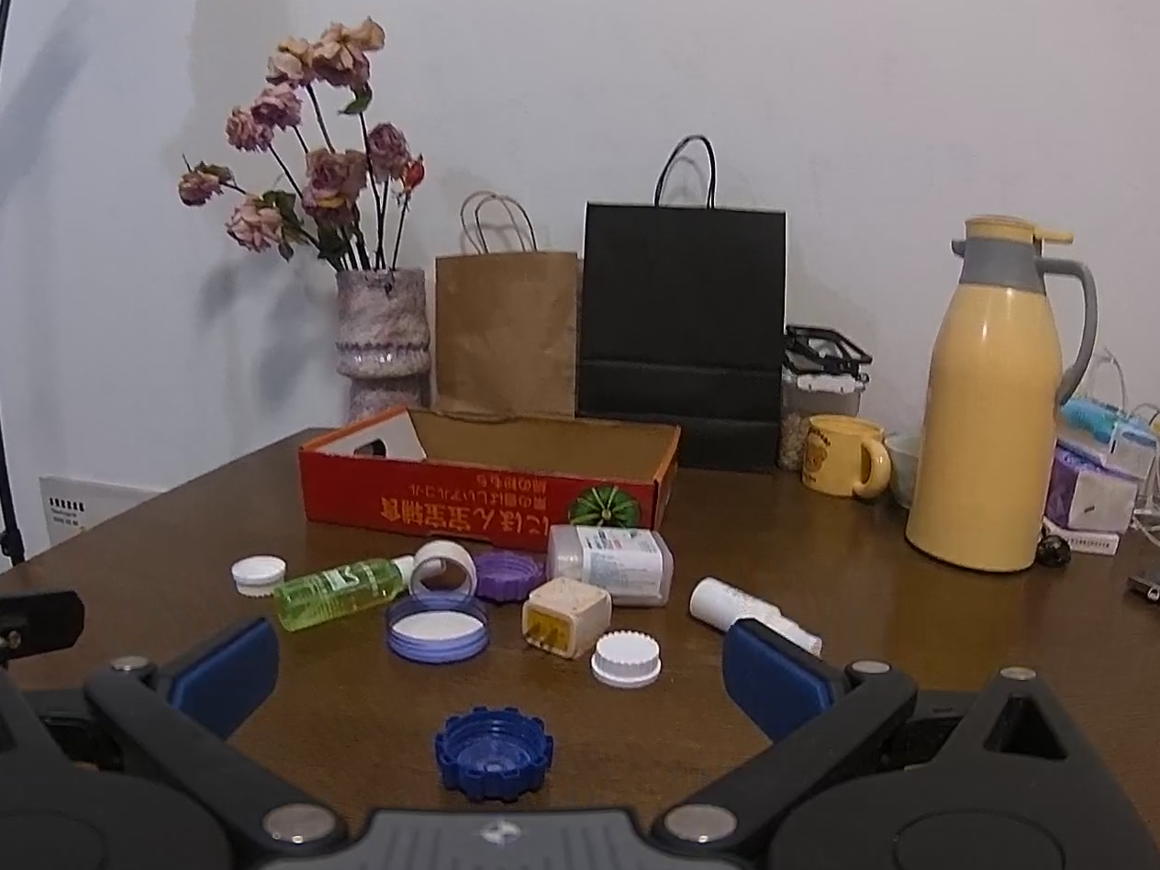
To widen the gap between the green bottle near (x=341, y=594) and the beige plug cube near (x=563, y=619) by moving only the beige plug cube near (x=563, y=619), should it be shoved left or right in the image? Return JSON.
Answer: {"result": "right"}
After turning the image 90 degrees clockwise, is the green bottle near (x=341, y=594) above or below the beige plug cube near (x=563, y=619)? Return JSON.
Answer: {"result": "above"}
